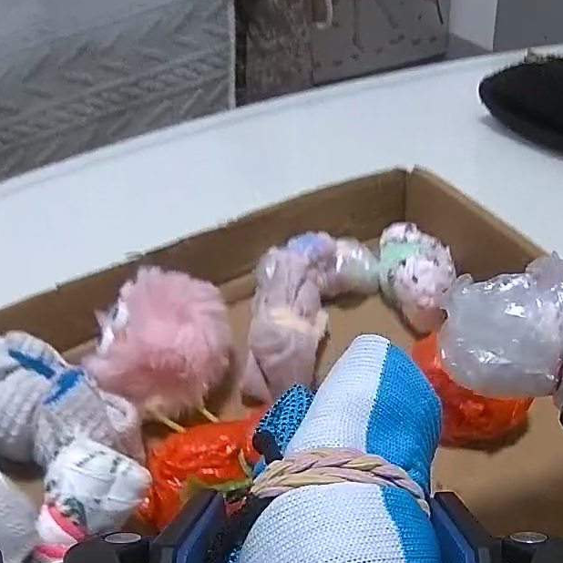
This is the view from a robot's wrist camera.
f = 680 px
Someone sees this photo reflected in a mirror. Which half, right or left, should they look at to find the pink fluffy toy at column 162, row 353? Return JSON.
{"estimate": "right"}
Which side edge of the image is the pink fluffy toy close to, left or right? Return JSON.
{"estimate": "left"}
